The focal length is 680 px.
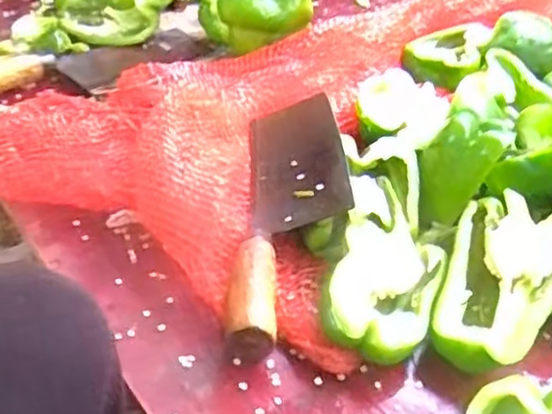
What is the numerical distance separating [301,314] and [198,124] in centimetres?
18.7

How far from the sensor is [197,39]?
764 millimetres

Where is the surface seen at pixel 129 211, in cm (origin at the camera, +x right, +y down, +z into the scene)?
(-10.7, 0.3, 49.5)

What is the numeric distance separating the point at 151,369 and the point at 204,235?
96 mm

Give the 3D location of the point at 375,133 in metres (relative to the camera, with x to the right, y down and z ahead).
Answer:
(0.082, -0.061, 0.562)

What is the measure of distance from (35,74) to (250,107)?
0.205 m

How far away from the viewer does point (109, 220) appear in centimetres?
50.1

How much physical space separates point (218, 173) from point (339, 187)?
0.089 m

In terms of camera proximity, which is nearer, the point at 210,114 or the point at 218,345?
the point at 218,345

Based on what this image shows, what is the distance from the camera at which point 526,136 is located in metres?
0.552

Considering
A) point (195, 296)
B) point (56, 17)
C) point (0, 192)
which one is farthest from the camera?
point (56, 17)

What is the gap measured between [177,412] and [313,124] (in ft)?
0.899

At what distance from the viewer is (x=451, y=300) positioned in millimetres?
436

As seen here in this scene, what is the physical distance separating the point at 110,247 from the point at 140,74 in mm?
203

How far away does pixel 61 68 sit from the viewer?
2.136 feet

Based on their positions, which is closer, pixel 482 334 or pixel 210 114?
pixel 482 334

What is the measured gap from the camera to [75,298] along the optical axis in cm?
30.7

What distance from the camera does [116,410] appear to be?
339mm

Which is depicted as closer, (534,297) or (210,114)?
(534,297)

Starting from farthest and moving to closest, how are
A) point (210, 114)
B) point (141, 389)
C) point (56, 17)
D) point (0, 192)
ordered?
1. point (56, 17)
2. point (210, 114)
3. point (0, 192)
4. point (141, 389)

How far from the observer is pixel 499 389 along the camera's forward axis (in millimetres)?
387

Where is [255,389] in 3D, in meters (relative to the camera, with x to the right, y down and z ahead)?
(-0.012, 0.110, 0.410)

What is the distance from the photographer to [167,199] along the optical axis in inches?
18.66
